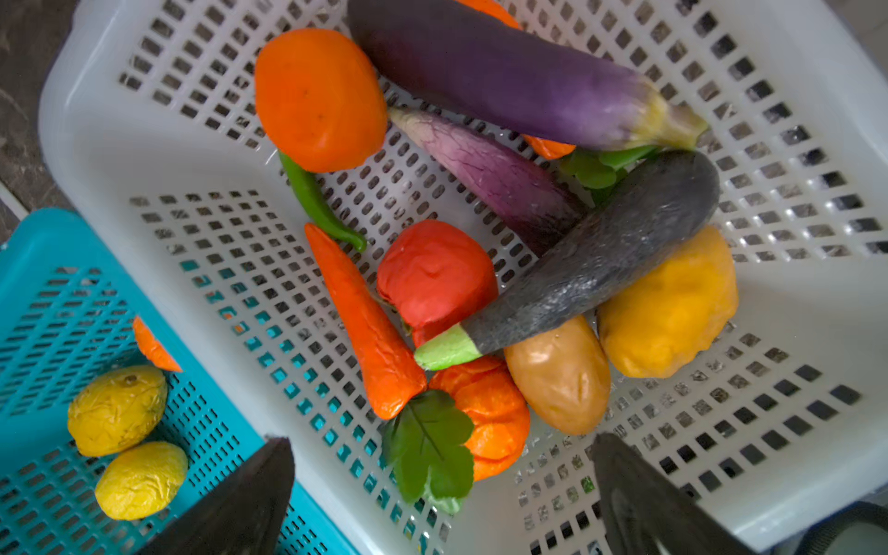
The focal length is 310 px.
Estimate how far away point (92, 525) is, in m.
0.25
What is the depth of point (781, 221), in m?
0.14
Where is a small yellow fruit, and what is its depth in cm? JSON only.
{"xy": [143, 478], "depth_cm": 25.1}
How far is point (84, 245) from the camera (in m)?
0.15
